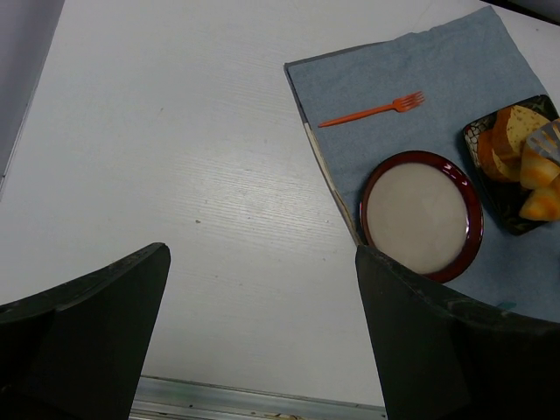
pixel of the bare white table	(176, 131)
